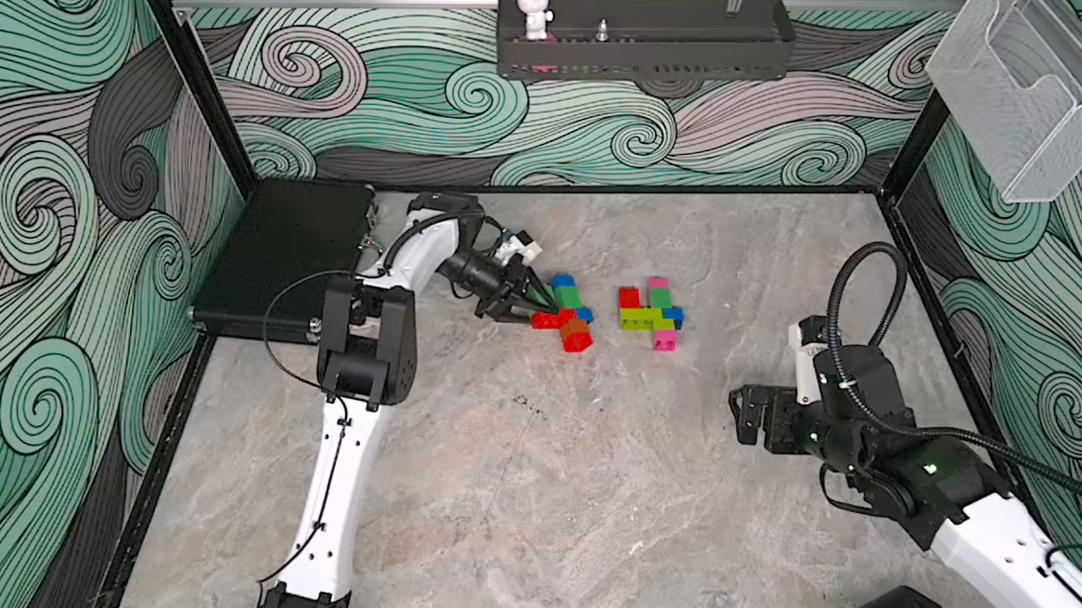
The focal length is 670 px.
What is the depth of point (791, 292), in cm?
109.9
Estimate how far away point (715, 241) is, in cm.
116.5
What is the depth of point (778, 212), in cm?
120.6
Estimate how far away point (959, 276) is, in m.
1.09
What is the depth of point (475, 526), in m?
0.85
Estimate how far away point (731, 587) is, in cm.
80.7
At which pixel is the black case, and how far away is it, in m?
(293, 243), 1.092 m
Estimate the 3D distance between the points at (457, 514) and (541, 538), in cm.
11.1
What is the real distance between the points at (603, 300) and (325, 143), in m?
0.57
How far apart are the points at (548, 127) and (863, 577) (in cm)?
80.4
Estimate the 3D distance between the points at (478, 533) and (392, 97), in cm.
70.0
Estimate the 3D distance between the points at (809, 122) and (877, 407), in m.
0.71
